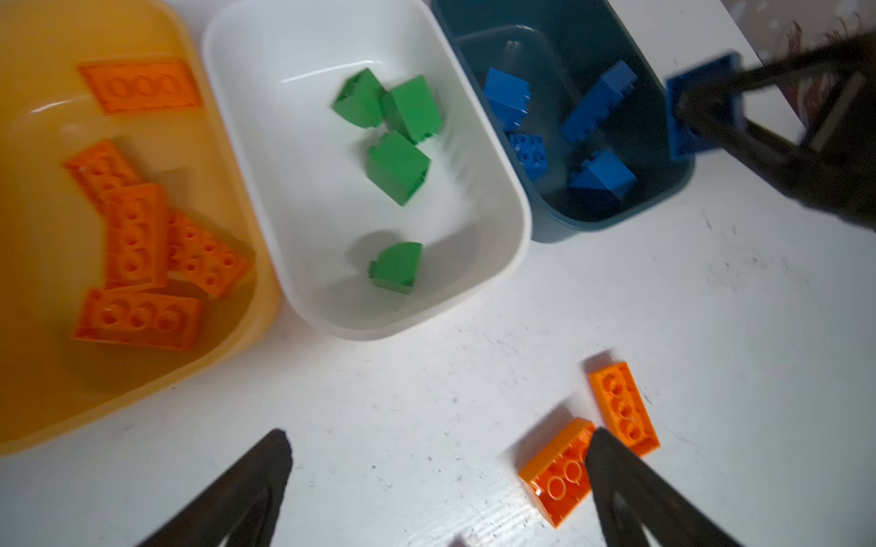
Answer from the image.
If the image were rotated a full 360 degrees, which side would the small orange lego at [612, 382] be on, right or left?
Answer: Right.
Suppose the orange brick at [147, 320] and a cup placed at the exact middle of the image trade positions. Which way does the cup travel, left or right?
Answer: Left.
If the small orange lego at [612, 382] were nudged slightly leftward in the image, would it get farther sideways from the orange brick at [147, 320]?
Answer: No.
